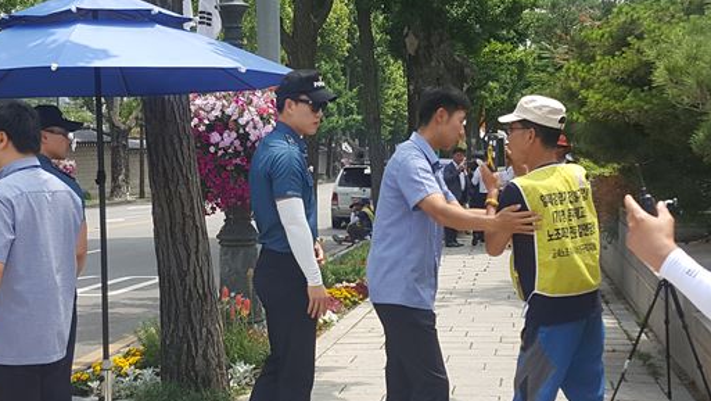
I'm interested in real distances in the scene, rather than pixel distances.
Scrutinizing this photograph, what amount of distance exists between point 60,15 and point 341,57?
49769 mm

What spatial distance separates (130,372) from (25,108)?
3.28 m

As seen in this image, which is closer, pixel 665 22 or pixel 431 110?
pixel 431 110

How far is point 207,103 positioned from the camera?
7699mm

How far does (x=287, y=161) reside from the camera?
4408 millimetres

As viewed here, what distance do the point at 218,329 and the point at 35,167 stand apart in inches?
109

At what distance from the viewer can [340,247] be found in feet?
64.6

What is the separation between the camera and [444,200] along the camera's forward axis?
13.2 feet

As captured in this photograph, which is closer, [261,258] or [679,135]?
[261,258]

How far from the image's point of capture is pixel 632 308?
1000cm

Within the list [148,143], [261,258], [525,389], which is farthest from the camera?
[148,143]

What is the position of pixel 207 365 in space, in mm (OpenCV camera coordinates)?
(-1020, 1135, 6272)

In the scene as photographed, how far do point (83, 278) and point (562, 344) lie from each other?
11656 millimetres

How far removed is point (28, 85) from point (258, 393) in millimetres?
2668

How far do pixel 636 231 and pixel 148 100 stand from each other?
4.51 metres

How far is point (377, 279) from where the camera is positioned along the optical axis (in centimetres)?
418

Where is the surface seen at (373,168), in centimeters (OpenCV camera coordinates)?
(40, -71, 2029)

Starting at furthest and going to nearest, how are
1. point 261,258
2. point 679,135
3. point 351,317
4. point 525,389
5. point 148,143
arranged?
1. point 351,317
2. point 679,135
3. point 148,143
4. point 261,258
5. point 525,389

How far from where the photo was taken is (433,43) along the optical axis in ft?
77.9

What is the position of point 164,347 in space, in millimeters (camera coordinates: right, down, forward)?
(-1320, 1015, 6303)

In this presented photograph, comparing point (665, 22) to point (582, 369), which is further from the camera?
point (665, 22)

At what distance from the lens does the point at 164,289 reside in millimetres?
6280

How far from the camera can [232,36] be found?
845cm
